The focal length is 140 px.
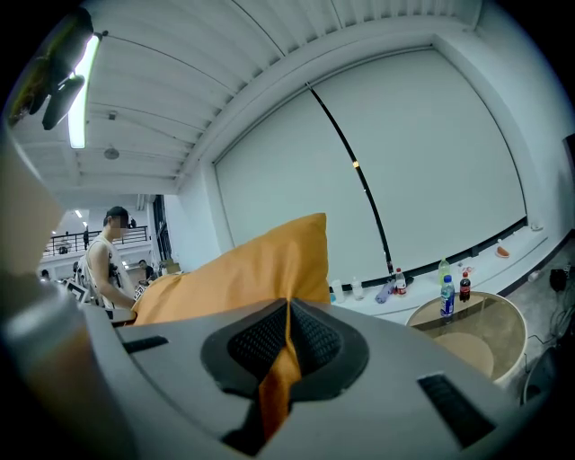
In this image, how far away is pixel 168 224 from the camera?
274.3cm

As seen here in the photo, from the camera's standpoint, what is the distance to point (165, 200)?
2756 millimetres

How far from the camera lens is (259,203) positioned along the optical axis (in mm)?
1498

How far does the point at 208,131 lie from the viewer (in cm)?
146.3

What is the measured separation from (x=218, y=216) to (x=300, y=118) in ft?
5.225

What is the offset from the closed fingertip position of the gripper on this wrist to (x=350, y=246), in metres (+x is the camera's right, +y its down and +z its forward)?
(0.528, 0.070, 0.964)

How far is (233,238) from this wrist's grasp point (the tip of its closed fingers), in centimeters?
185.4

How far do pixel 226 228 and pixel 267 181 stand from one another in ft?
2.962

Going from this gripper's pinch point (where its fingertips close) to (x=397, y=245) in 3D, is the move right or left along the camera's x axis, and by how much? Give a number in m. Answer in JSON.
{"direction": "right", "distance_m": 0.857}

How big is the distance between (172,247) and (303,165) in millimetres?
3615

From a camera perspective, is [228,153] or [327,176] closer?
[327,176]

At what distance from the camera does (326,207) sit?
1.138 m

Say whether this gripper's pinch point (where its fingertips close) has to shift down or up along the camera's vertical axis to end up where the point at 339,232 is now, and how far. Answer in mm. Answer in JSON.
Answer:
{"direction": "up", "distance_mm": 52}

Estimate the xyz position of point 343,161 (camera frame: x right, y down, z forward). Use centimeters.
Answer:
(46.3, -60.4, 101.6)

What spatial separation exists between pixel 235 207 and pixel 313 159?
113.9 cm

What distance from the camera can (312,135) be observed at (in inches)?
43.69

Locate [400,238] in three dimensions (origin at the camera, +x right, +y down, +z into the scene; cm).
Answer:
(86.2, 5.0, 86.5)

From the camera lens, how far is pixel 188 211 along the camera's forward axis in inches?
80.13

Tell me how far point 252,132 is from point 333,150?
1.119 m

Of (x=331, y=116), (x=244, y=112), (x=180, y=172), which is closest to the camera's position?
(x=331, y=116)

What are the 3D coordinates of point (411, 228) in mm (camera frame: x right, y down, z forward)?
(936, -26, 810)

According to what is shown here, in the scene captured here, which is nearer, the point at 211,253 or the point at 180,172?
the point at 211,253

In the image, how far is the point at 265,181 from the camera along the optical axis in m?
1.422

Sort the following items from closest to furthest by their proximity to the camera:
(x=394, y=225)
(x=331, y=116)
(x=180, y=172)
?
(x=394, y=225), (x=331, y=116), (x=180, y=172)

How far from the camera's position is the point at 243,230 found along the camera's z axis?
1.670 m

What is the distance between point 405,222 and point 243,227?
1.702 m

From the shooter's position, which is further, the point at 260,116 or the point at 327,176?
the point at 260,116
